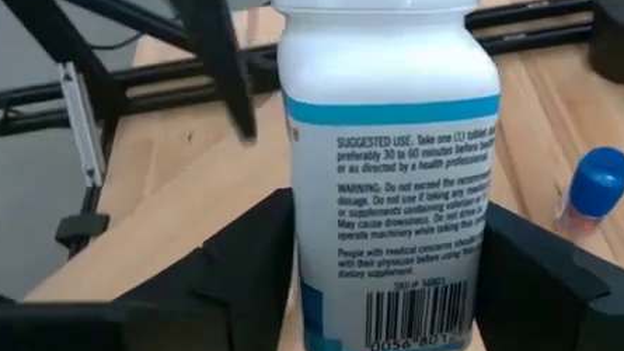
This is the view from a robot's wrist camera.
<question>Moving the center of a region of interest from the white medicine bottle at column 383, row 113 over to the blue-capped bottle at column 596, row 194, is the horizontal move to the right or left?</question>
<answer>right</answer>
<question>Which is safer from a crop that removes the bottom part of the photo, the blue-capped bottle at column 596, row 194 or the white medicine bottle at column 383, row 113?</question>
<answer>the white medicine bottle</answer>
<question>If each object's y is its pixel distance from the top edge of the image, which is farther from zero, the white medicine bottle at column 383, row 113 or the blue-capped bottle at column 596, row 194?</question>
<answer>the blue-capped bottle</answer>
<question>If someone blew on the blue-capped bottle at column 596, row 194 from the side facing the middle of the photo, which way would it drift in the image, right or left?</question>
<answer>right</answer>
